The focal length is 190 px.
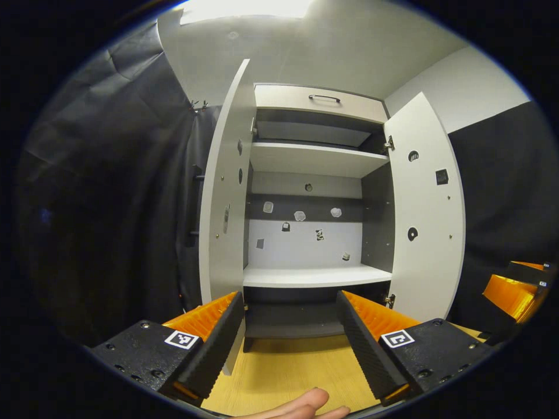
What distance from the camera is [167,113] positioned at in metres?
0.172

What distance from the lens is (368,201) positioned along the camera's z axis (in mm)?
180

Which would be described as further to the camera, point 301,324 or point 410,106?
point 301,324

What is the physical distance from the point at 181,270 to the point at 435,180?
288 mm

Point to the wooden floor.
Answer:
(290,372)

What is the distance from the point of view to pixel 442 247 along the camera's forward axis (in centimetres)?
7.1

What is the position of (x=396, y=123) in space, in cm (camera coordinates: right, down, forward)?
(9.2, -7.9, 11.2)

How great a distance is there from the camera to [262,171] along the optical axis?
198 millimetres

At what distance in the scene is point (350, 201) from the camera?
0.196 metres

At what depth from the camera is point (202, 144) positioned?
240 millimetres

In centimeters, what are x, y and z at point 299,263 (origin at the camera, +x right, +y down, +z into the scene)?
(2.0, 6.5, 19.1)

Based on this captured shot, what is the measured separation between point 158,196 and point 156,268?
9.9 cm

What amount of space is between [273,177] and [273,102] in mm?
93

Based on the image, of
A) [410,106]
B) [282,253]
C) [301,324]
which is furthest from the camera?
[282,253]

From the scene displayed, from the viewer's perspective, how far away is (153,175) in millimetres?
176

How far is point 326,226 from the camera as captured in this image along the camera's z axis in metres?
0.195

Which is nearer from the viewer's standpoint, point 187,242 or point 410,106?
point 410,106

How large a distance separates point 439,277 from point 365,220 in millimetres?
121
